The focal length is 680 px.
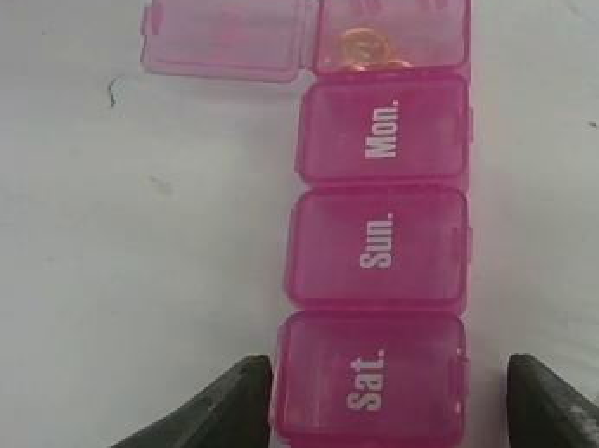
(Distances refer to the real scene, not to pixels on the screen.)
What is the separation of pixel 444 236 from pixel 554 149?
46mm

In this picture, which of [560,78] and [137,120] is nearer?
[560,78]

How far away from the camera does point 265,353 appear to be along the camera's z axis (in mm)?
165

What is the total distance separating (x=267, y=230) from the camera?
17.8cm

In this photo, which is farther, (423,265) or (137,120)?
(137,120)

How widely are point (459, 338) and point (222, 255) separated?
0.071 meters

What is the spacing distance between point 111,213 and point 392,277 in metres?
0.089

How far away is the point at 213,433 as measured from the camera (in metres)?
0.102

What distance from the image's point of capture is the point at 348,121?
0.157 metres

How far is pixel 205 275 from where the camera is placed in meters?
0.178

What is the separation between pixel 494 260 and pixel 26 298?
124 mm

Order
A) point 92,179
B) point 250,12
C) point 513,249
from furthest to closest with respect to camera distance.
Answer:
point 92,179 > point 250,12 > point 513,249

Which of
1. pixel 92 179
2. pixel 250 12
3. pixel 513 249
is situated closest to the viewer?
pixel 513 249

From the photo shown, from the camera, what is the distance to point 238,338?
0.552 feet

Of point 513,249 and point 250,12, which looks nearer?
point 513,249

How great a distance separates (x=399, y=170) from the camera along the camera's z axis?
5.83 inches

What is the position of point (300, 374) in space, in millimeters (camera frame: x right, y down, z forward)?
(0, 31, 137)

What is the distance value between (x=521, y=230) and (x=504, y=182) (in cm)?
1.4

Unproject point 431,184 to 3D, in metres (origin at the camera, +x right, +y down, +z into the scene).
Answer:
(0.029, -0.009, 0.147)

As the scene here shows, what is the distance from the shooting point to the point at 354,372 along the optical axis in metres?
0.133

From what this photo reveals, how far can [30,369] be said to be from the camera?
18.2 cm

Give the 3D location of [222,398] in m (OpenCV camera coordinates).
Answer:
(-0.013, 0.029, 0.114)

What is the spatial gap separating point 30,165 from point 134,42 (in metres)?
0.048
